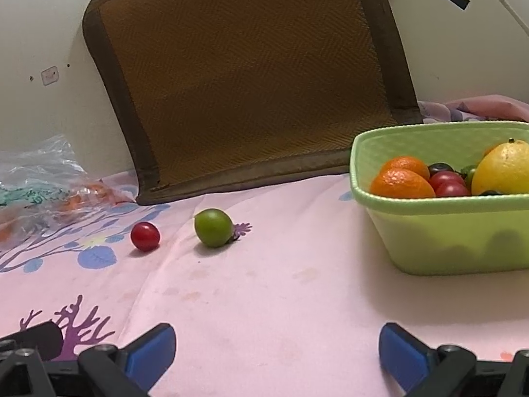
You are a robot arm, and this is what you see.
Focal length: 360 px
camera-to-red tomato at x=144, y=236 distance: 29.6 cm
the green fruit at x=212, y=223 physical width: 2.9 cm
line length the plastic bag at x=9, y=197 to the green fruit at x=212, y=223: 35.2 cm
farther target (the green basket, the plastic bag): The plastic bag
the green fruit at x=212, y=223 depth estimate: 27.3 cm
